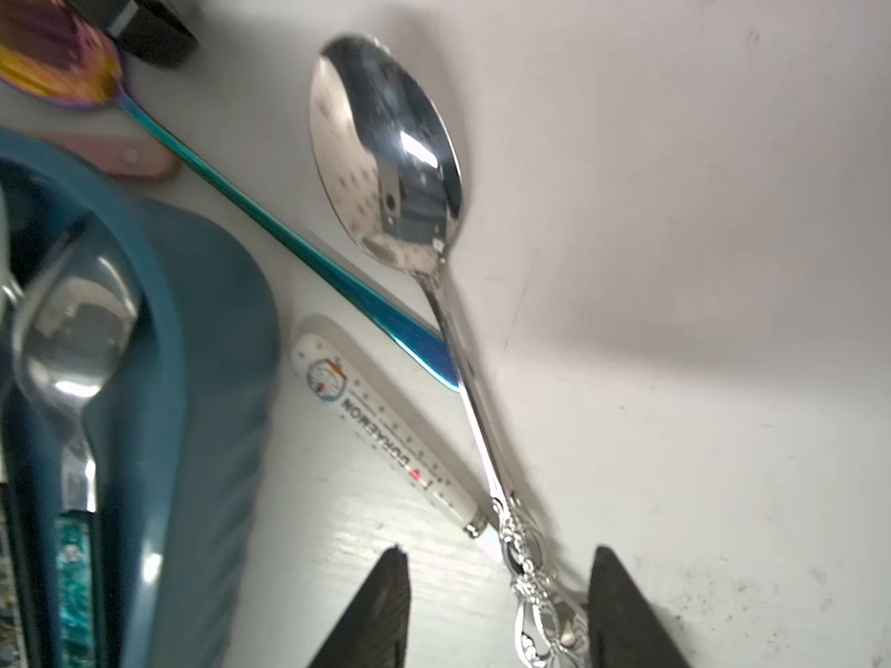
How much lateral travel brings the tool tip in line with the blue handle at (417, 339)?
Left 2.4 cm
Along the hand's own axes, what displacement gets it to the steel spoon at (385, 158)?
Left 3.2 cm; up 6.3 cm; forward 8.6 cm
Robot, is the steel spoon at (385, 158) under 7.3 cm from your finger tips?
No
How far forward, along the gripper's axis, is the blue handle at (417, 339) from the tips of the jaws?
Approx. 7.7 cm
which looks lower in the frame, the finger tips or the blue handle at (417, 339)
The finger tips
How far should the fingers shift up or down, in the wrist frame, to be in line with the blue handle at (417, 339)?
Up 0.8 cm
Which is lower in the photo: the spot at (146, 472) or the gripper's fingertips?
The gripper's fingertips
